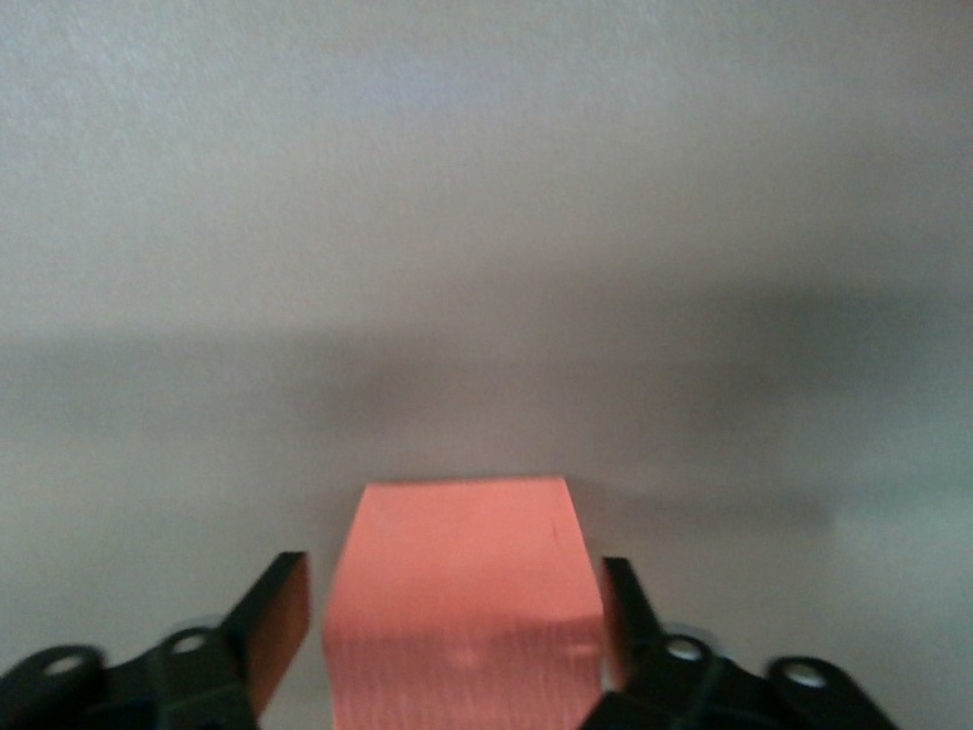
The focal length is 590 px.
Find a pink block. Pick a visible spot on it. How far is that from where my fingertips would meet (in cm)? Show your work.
Where the fingertips would meet: pixel (454, 594), depth ≈ 16.4 cm
Pink block: pixel (464, 615), depth ≈ 12.5 cm
Ahead = object depth - fingertip depth = 12.5 - 16.4 = -3.9 cm
Right of the fingertips ≈ 0.5 cm
Down from the fingertips ≈ -1.0 cm
Straight-line distance = sqrt(ahead^2 + right^2 + down^2) = sqrt((-3.9)^2 + 0.5^2 + (-1.0)^2) = 4.1 cm
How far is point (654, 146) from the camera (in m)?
0.157
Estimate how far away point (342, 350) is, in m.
0.170
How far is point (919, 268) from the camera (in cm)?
16.8
